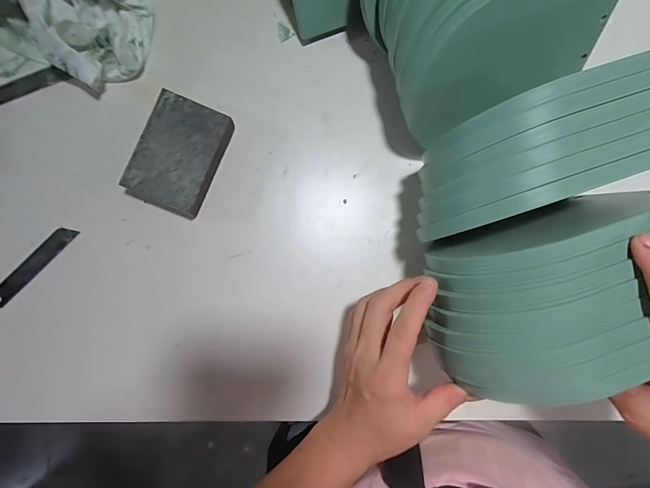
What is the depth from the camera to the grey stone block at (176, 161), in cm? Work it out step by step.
Edge pixels: (200, 103), (154, 205)
Actual size across the view ≈ 10.5 cm
Size in the image = √((200 - 154)² + (205 - 103)²) = 112 px
Focal length ≈ 340 px
Depth = focal length × actual size / size in the image = 340 × 10.5 / 112 = 31.9 cm
